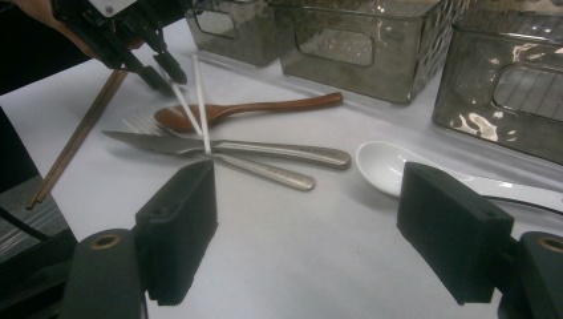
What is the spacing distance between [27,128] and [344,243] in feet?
1.279

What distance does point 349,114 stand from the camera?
0.858 feet

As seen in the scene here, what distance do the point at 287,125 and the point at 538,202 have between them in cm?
18.2

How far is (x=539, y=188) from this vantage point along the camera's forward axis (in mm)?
169

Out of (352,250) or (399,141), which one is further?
(399,141)

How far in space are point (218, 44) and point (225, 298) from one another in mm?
335

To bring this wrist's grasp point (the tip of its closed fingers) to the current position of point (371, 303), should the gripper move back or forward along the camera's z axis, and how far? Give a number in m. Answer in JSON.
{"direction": "forward", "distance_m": 0.036}

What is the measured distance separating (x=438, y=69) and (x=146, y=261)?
307mm

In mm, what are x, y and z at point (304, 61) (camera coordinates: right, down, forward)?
(25, -101, 299)

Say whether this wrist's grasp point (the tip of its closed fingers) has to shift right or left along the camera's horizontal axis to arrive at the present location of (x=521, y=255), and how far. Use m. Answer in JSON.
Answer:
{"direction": "right", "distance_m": 0.043}

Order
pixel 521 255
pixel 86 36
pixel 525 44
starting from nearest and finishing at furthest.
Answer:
pixel 521 255, pixel 525 44, pixel 86 36

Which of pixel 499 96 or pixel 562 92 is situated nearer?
pixel 562 92

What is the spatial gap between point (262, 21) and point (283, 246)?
254mm

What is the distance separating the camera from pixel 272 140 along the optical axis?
0.254m

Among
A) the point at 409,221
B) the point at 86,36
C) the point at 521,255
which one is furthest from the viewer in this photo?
the point at 86,36

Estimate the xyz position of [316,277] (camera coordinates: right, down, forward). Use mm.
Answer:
(20, 66, 162)

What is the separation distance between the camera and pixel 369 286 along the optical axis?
0.505 ft

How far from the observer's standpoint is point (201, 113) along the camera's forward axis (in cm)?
27.5

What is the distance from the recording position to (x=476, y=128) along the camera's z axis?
20.7 centimetres

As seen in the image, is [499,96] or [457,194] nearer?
[457,194]

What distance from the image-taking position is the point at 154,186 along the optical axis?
0.236 metres

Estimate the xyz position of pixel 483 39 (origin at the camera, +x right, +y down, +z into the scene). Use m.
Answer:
(0.121, -0.072, 0.171)

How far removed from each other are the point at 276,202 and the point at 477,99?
15.4 centimetres

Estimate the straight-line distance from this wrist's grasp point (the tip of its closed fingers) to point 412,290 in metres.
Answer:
0.093

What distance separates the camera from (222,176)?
9.10 inches

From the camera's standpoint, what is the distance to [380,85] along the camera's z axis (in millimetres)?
256

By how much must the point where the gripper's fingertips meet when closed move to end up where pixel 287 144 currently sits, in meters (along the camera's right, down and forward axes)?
(-0.003, -0.020, 0.135)
